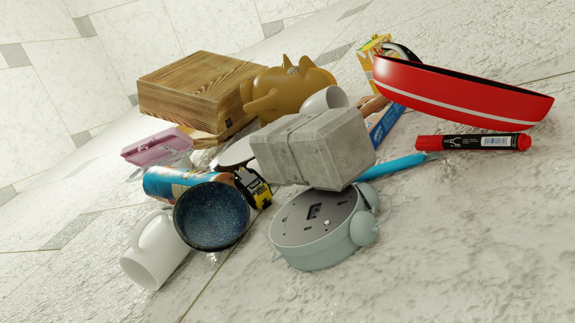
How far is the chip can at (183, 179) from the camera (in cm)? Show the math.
Opposite edges: (142, 177), (235, 187)
Physical size across the view ~ 17.5 cm
Size in the image = sqrt((235 - 142)**2 + (187 - 177)**2) = 94 px
Focal length ~ 410 px
Distance from the camera = focal length * physical size / size in the image = 410 * 17.5 / 94 = 76.3 cm
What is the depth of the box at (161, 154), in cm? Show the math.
Opposite edges: (121, 156), (193, 140)
Physical size across the view ~ 17.8 cm
Size in the image = sqrt((193 - 121)**2 + (156 - 140)**2) = 74 px
Distance from the camera = focal length * physical size / size in the image = 410 * 17.8 / 74 = 98.6 cm
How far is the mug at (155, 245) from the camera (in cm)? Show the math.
Opposite edges: (172, 218), (126, 274)
Physical size across the view ~ 10.9 cm
Size in the image = sqrt((172 - 126)**2 + (274 - 218)**2) = 72 px
Distance from the camera = focal length * physical size / size in the image = 410 * 10.9 / 72 = 62.1 cm
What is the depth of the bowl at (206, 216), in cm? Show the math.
Opposite edges: (172, 216), (250, 216)
Physical size across the view ~ 11.9 cm
Size in the image = 250 - 172 = 78 px
Distance from the camera = focal length * physical size / size in the image = 410 * 11.9 / 78 = 62.6 cm
